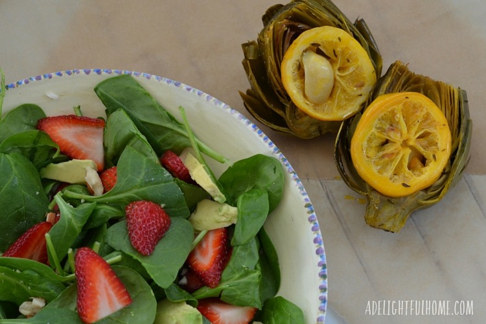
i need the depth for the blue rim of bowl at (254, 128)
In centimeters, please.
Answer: Around 44.1cm.
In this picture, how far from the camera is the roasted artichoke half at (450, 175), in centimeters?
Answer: Its depth is about 47.4cm.
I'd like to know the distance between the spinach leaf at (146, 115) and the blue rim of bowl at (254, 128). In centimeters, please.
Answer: It comes to 5.8cm.
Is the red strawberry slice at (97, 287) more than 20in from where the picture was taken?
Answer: No
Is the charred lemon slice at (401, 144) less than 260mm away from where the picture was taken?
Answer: No
